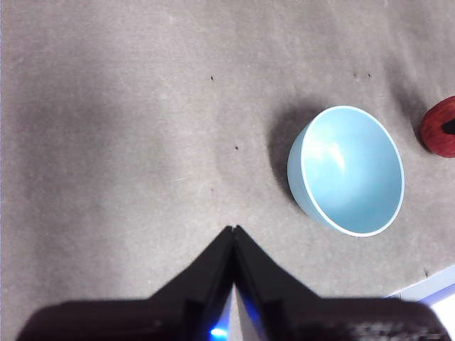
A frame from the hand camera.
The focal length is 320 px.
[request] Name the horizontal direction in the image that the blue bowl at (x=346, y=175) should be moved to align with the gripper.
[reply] left
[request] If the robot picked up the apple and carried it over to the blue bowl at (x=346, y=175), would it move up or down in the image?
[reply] down
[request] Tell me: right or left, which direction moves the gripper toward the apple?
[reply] right
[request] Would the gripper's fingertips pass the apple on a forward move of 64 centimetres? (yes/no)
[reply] yes
